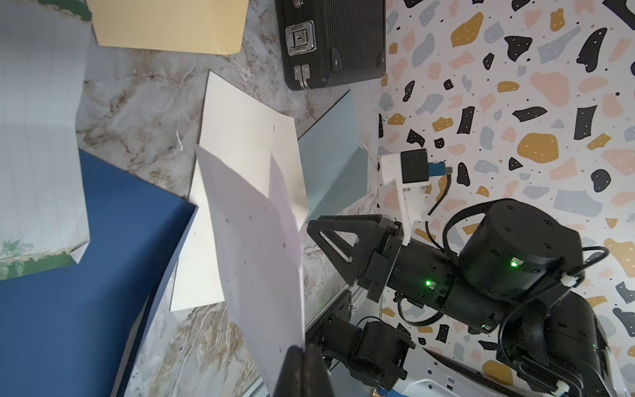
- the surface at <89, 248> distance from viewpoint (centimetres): 19.6
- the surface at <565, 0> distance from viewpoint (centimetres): 48.0
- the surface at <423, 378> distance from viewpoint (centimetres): 40.9
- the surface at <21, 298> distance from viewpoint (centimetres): 16.8
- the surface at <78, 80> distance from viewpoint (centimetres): 18.1
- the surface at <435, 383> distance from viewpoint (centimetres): 40.6
